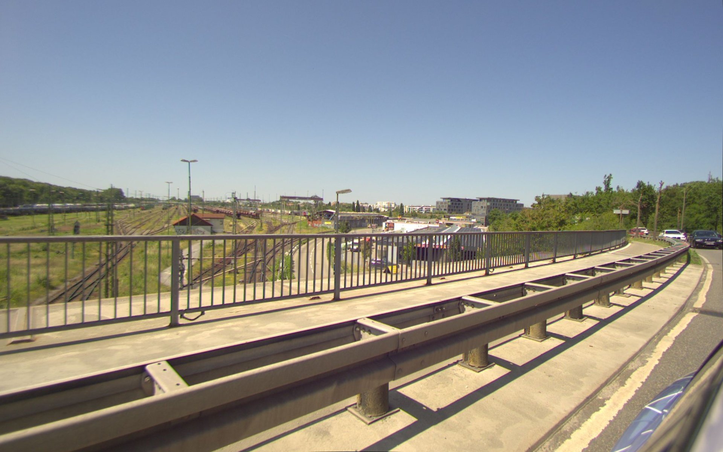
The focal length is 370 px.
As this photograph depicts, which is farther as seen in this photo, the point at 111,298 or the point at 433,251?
the point at 111,298

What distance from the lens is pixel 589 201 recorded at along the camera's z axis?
63751mm

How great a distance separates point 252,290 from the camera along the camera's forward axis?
4296 cm

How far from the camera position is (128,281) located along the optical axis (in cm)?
4050

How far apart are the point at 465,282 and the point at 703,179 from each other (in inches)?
3885

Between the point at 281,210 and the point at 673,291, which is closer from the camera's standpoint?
the point at 673,291

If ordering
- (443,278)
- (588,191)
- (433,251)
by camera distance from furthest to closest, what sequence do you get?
(588,191) > (443,278) > (433,251)

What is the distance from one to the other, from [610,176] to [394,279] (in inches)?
2750

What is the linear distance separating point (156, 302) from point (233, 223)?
17998 mm

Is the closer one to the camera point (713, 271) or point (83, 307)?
point (713, 271)

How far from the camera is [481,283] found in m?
7.58

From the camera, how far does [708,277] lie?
10.6 meters

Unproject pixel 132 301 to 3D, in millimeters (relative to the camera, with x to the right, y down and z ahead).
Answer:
(-21953, 7556, 36552)

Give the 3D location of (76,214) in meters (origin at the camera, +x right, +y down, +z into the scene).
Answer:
(-33.45, -0.81, 44.66)

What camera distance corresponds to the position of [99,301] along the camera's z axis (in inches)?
1422

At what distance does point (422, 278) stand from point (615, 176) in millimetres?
70844

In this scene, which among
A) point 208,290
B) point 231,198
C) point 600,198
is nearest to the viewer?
point 208,290

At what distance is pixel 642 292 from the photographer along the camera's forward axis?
731 centimetres

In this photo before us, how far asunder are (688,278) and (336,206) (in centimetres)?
1360

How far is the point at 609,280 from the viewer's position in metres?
5.36

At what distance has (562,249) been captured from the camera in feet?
41.3

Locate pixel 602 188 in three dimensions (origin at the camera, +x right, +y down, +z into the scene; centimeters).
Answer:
(4161, -542, 6330)

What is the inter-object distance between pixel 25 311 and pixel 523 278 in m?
41.4
